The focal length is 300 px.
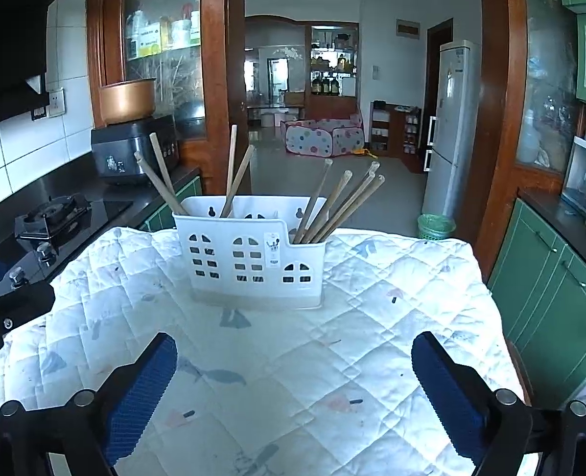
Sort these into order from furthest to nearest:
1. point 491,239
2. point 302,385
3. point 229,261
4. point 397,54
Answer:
point 397,54 → point 491,239 → point 229,261 → point 302,385

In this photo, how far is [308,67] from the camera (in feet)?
14.33

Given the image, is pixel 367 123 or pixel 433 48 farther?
pixel 367 123

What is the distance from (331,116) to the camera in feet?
14.95

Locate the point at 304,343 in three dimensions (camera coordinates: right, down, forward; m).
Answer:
(0.015, 0.132, 0.361)

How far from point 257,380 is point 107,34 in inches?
56.29

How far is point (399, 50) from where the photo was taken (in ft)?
11.60

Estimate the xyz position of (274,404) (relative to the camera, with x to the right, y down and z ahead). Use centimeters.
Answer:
(-2.0, 17.6, 28.4)

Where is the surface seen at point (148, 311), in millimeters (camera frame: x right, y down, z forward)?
(-216, 108, 406)

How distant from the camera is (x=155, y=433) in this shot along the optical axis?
0.24 meters

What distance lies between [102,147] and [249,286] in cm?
86.2

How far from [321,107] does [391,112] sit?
3.941 ft

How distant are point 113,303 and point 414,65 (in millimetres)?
4586

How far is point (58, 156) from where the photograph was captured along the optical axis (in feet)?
3.00

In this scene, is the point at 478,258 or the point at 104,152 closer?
the point at 104,152

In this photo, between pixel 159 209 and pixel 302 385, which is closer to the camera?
pixel 302 385

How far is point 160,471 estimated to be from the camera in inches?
8.02

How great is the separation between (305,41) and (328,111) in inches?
49.83

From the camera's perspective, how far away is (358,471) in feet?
0.70

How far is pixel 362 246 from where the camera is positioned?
53.1 cm

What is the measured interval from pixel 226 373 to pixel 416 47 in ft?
15.28

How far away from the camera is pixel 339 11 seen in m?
3.63

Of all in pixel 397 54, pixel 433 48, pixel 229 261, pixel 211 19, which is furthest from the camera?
pixel 397 54
